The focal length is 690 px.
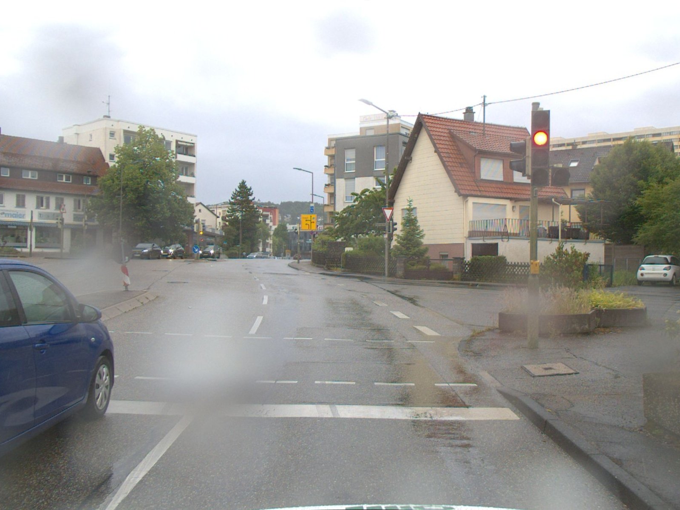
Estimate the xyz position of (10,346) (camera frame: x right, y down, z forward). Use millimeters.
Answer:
(-2141, 568, 4543)

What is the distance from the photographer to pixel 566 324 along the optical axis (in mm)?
11267

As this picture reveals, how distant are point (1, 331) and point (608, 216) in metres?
44.5

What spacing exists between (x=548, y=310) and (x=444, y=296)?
34.0ft

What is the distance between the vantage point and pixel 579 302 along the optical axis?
11.7 meters

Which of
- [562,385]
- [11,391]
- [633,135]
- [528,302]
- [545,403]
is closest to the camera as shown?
[11,391]

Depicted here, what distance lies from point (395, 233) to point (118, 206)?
41814mm

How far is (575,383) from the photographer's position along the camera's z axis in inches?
286

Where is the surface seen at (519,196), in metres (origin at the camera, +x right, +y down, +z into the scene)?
(10.23, -3.14, 38.68)

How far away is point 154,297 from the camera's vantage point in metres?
19.0

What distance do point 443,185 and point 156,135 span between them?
1887 inches

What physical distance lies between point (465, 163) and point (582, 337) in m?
28.8

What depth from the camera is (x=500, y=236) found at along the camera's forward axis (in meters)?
34.9

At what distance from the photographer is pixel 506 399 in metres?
7.21

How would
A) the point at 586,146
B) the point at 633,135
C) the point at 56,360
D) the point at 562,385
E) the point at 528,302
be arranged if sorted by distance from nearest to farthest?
the point at 56,360, the point at 562,385, the point at 528,302, the point at 633,135, the point at 586,146

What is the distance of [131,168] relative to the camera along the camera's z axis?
74322mm

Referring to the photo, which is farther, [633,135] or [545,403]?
[633,135]

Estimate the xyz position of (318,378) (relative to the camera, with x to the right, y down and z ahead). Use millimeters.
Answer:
(-259, 1414, 8237)

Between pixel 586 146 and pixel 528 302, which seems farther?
pixel 586 146

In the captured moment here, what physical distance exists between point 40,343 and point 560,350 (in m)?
7.14

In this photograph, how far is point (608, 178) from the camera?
4447cm

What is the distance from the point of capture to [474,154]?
3862cm

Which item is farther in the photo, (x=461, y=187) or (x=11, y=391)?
(x=461, y=187)
